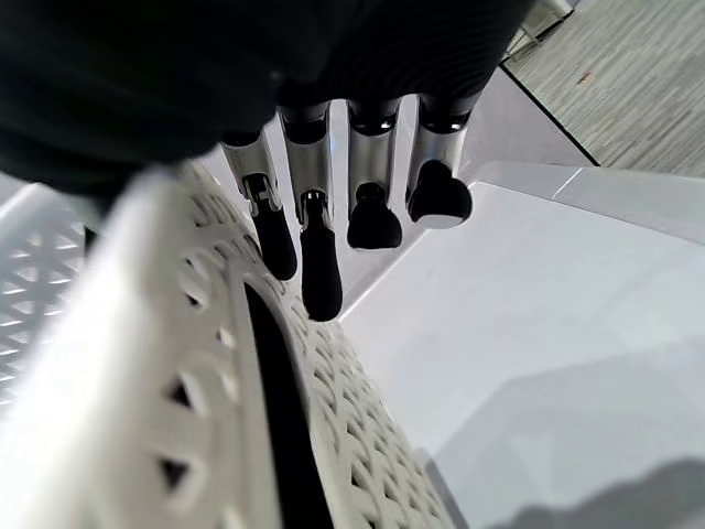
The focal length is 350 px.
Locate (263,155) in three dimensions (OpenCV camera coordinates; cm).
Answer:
(-2.5, -4.3, 12.0)

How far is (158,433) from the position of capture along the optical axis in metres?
0.058

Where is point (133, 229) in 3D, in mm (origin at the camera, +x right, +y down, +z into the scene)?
(-44, -11, 76)

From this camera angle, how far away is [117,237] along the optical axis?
0.074 m

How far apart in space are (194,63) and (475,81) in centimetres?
6.0

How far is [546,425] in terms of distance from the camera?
8.99 inches

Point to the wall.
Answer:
(165, 363)

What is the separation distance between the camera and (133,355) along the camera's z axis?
64 millimetres

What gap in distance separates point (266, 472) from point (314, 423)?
2.9cm

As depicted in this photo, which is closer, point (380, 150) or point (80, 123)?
point (80, 123)

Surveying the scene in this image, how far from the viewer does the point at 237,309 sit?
0.304 feet

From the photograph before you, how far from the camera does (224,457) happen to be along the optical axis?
64 millimetres

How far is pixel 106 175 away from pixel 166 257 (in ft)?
0.065

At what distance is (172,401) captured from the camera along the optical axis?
6.3cm

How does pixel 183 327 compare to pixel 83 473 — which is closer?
pixel 83 473

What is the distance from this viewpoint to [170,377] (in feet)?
0.215

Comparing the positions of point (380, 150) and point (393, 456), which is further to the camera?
point (393, 456)

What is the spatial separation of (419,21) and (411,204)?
5.2 cm
